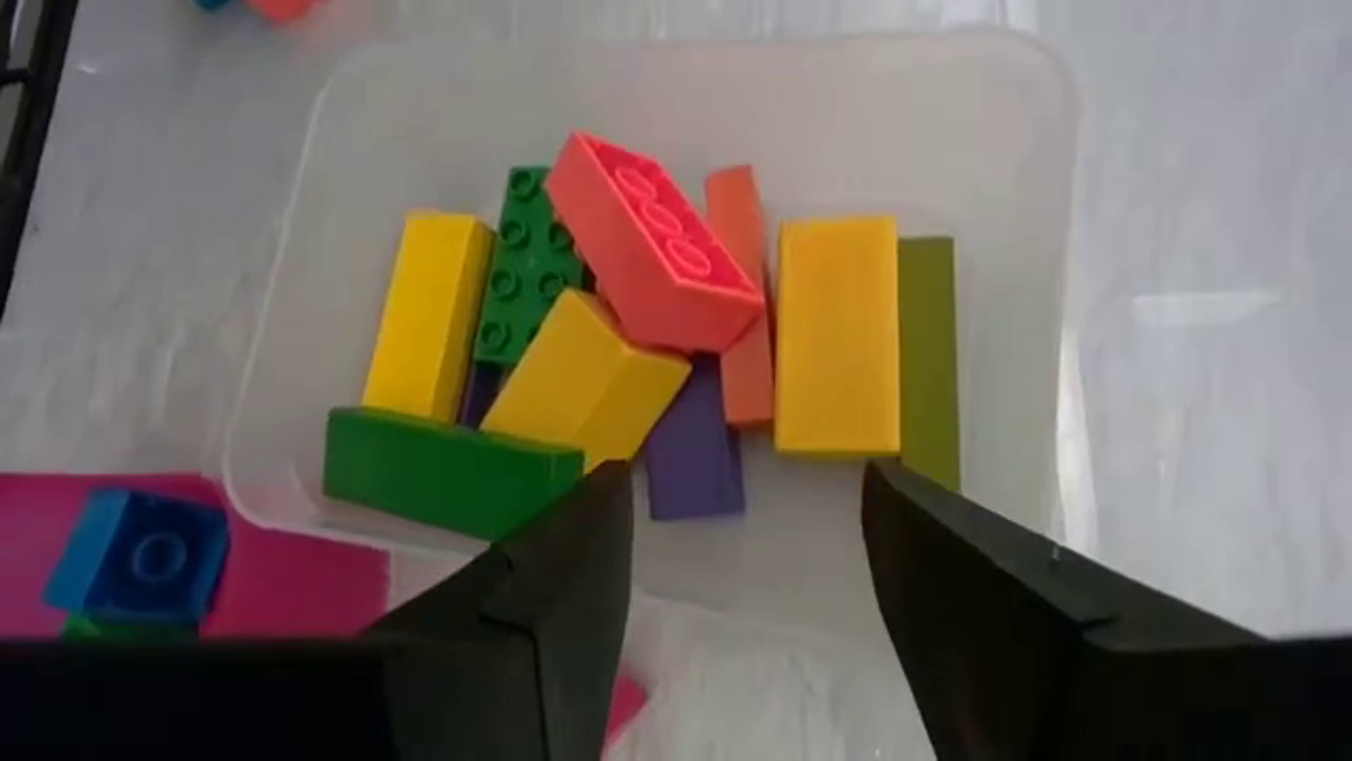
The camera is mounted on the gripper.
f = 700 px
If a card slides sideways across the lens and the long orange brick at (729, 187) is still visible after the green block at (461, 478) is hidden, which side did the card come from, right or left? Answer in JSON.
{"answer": "left"}
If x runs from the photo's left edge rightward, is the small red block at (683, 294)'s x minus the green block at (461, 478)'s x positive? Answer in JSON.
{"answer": "yes"}
